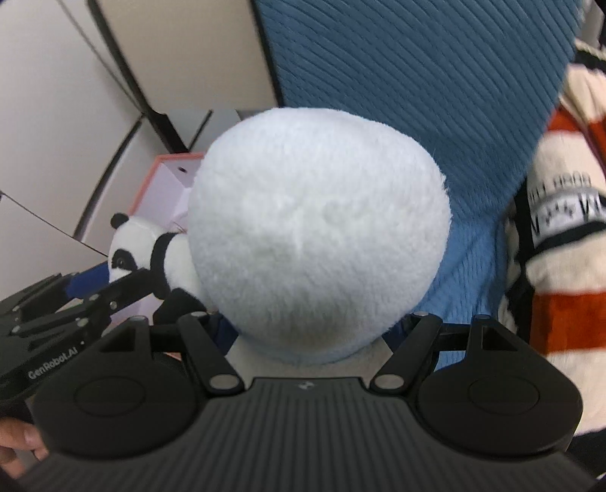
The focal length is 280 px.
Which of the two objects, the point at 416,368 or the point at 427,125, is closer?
the point at 416,368

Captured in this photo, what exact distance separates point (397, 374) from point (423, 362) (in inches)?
0.40

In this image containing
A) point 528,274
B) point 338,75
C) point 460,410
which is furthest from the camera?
point 528,274

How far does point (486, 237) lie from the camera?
38.8cm

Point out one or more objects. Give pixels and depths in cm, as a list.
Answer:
- blue cushion (436,76): 18.9 cm
- pink box (167,178): 50.5 cm
- panda plush (136,254): 22.4 cm

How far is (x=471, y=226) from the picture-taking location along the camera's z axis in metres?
0.392

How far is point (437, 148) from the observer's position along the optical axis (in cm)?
25.3

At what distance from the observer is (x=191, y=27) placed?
20.6cm

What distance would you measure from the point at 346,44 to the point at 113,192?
0.607 meters

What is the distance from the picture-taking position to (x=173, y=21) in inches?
7.84

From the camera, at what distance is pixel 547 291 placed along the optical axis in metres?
0.238

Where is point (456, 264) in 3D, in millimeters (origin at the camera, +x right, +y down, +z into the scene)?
(235, 36, 402)

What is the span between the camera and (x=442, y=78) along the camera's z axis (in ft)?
0.620

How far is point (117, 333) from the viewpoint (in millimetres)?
71

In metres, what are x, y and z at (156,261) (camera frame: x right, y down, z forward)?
(-0.130, 0.017, 0.217)

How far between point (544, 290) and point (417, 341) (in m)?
0.300

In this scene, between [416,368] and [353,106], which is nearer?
[416,368]

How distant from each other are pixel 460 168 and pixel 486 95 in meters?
0.094
